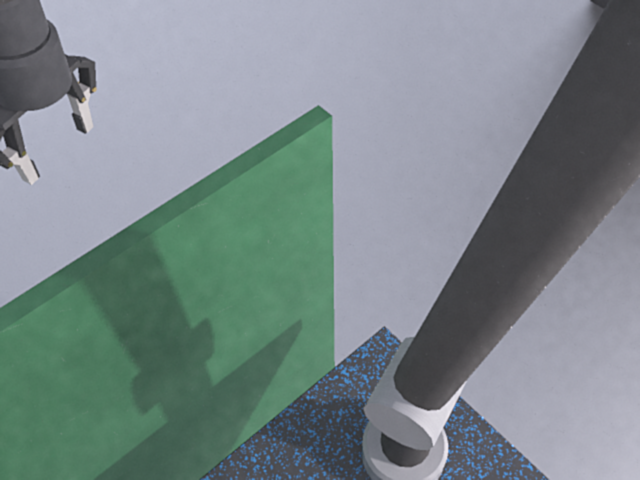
depth reading for the point at x=429, y=470	708 mm.
depth reading for the point at x=519, y=171	345 mm.
depth reading for the point at x=631, y=120	276 mm.
depth reading for the point at x=86, y=299	597 mm.
depth reading for the point at x=150, y=226	606 mm.
